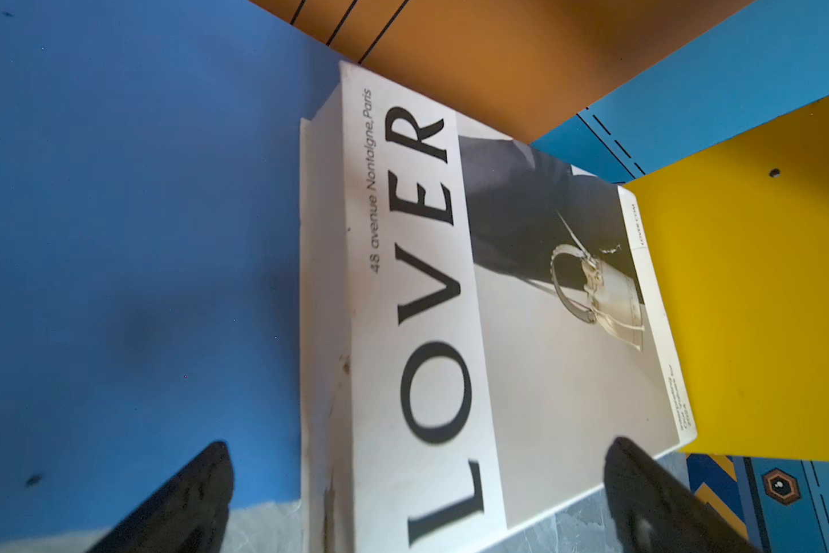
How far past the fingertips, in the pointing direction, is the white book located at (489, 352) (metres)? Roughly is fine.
around 0.07 metres

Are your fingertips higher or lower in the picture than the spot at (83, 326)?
lower

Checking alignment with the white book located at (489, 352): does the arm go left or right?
right

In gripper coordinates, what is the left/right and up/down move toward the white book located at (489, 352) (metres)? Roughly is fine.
0.03 metres to the right / 0.03 metres down

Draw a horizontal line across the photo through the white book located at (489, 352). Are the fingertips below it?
yes

